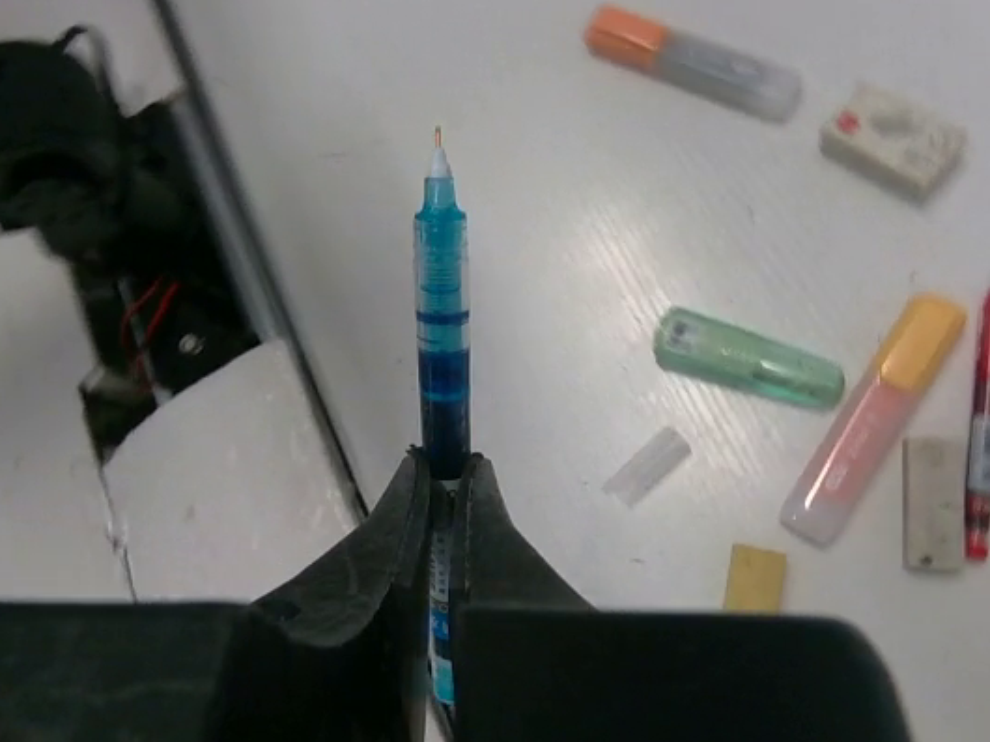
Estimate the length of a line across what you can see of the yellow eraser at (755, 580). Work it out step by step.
Actual size ~ 2.1 cm
Edges: (729, 576), (781, 585)
Size in pixels = sqrt((781 - 729)**2 + (585 - 576)**2) = 53 px
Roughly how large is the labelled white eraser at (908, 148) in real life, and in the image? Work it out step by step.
Actual size ~ 5.4 cm
Edges: (837, 113), (949, 169)
Size in pixels = sqrt((949 - 837)**2 + (169 - 113)**2) = 125 px
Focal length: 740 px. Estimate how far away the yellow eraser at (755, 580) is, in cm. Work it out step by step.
Distance from the camera = focal length * actual size / size in pixels = 740 * 2.1 / 53 = 29.3 cm
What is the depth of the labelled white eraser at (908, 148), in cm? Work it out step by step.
Distance from the camera = focal length * actual size / size in pixels = 740 * 5.4 / 125 = 32.0 cm
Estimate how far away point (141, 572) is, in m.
0.422
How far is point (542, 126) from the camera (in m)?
0.406
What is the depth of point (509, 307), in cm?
38.8
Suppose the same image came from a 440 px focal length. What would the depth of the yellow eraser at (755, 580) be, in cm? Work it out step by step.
Distance from the camera = focal length * actual size / size in pixels = 440 * 2.1 / 53 = 17.4 cm
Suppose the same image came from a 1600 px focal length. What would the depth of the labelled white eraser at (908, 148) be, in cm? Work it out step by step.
Distance from the camera = focal length * actual size / size in pixels = 1600 * 5.4 / 125 = 69.1 cm
